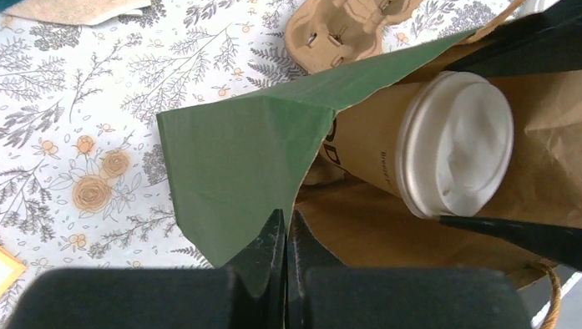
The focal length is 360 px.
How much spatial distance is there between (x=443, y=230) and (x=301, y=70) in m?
0.278

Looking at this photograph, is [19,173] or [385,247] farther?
[19,173]

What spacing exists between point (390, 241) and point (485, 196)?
0.225 ft

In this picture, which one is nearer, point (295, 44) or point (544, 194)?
point (544, 194)

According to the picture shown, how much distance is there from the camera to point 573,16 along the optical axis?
0.154m

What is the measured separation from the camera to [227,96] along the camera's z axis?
437 millimetres

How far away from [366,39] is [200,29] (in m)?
0.202

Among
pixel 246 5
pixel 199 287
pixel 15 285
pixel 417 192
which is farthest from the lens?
pixel 246 5

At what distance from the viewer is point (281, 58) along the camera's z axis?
1.493 feet

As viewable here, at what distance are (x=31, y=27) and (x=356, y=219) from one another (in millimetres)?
420

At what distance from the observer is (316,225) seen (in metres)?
0.280

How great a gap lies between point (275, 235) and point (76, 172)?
1.217ft

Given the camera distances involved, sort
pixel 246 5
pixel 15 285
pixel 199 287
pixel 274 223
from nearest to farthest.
pixel 199 287 < pixel 274 223 < pixel 15 285 < pixel 246 5

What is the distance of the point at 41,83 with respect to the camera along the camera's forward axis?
40.1 cm

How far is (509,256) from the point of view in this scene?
0.727 feet

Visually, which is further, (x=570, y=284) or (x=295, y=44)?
(x=570, y=284)

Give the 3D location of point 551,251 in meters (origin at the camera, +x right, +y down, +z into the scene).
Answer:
(0.112, 0.037, 0.151)

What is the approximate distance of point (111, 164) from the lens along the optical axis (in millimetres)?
405

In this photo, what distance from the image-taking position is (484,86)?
198 mm

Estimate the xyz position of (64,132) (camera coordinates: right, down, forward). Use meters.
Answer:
(-0.253, -0.036, 0.400)

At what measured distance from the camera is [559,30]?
15.9 cm

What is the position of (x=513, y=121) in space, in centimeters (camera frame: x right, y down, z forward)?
(14.4, -2.8, 23.1)

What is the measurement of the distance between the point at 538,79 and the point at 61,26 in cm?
47.4
